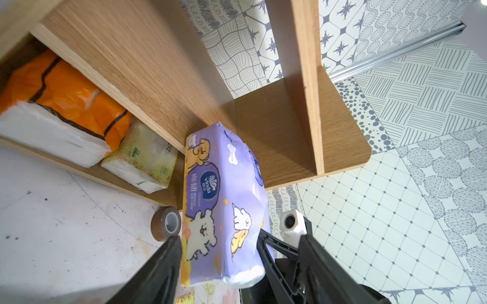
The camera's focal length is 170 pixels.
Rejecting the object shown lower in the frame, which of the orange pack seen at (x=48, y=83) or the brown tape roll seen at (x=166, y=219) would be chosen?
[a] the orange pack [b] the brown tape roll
[a] the orange pack
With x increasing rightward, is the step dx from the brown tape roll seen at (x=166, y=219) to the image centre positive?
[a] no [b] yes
[b] yes
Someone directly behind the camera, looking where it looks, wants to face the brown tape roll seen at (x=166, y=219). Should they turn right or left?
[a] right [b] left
[b] left
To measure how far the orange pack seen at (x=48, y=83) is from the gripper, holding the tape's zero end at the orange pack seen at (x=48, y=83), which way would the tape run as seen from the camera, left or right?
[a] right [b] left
[a] right
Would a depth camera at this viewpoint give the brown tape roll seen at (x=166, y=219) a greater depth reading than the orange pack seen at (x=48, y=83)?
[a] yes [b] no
[a] yes
